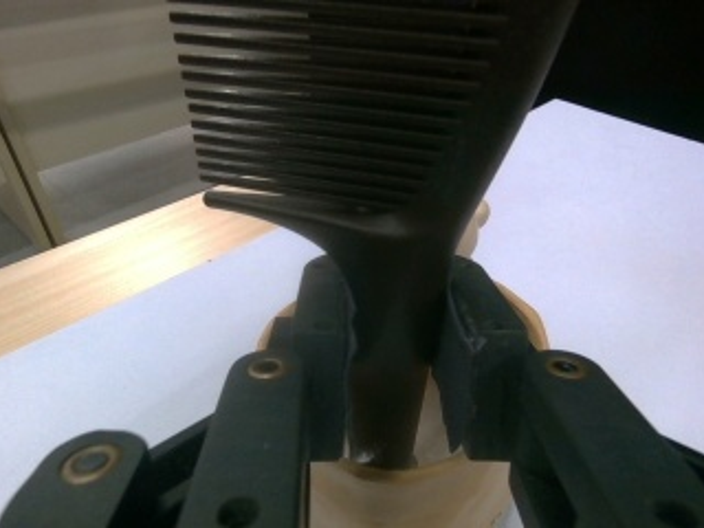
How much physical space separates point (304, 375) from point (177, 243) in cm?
26.5

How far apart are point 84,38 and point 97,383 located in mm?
1212

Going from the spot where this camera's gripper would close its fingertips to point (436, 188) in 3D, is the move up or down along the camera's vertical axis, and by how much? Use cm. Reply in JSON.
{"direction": "up", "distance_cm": 1.9}

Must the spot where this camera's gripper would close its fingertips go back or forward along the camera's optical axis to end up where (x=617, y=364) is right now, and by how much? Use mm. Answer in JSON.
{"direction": "forward", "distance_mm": 106}

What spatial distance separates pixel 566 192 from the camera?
0.339 metres

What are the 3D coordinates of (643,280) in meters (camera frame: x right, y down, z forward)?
(0.161, 0.009, 0.266)

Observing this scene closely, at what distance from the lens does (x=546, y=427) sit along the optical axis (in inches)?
2.52

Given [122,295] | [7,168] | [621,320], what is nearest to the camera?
[621,320]

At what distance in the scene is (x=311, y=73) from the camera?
0.071 m

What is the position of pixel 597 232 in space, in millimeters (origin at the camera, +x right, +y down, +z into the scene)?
(154, -20, 301)

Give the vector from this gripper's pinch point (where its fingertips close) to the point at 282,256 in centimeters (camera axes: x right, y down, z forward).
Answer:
(-4.8, -1.1, 15.9)

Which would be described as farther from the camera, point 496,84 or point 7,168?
point 7,168

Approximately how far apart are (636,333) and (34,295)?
32.4 cm

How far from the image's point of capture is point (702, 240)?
0.298m

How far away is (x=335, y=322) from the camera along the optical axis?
0.079 m

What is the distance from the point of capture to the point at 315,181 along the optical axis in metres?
0.080

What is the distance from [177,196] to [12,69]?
65.0 cm

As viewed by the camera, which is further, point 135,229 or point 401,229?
point 135,229

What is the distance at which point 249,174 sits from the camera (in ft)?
0.269

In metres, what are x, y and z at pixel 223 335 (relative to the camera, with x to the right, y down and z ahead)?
(-0.061, 0.034, 0.223)

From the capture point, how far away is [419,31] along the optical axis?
66 millimetres

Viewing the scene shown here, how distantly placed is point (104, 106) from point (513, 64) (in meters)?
1.391

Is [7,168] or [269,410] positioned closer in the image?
[269,410]

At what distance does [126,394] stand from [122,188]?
148.8 cm

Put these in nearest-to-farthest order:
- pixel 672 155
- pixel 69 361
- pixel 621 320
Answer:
pixel 69 361, pixel 621 320, pixel 672 155

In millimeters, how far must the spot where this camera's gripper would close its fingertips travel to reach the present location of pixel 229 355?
125

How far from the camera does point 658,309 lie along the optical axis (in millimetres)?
249
